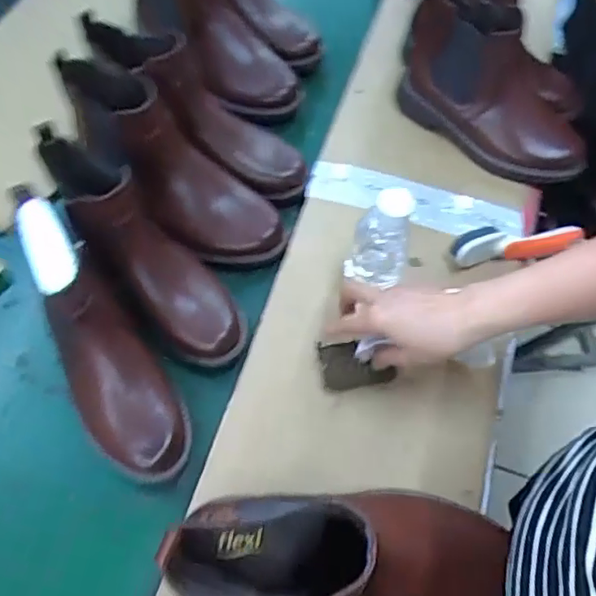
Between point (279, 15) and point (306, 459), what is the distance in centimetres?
58.0

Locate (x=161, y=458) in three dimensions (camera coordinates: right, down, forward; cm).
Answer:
(-12.3, 14.5, 51.0)

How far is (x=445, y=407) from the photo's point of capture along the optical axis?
21.47 inches

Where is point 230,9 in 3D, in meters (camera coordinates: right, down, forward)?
(-0.085, -0.359, 0.703)

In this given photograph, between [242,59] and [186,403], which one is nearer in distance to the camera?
[186,403]

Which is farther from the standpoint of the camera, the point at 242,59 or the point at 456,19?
the point at 242,59

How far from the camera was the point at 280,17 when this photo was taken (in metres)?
0.758

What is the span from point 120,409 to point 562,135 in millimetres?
569

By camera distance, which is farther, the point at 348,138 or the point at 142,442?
the point at 348,138

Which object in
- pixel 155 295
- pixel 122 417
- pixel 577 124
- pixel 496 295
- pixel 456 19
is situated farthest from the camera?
pixel 577 124

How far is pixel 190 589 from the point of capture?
0.328m

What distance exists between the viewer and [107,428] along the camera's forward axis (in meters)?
0.497

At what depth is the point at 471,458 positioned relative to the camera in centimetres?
54.0

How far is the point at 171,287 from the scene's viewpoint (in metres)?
0.558

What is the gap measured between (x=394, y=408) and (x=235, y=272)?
222 millimetres

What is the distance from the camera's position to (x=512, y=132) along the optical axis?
634 mm

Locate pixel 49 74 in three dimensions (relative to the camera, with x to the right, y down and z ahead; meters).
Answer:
(-0.241, -0.216, 0.547)

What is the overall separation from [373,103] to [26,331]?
47.7cm

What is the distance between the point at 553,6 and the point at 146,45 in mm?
688

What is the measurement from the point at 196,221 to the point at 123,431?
233 millimetres

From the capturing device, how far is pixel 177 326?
1.812 ft

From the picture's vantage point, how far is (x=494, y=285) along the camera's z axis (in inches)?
17.39

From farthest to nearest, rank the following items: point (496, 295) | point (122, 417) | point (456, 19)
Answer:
1. point (456, 19)
2. point (122, 417)
3. point (496, 295)
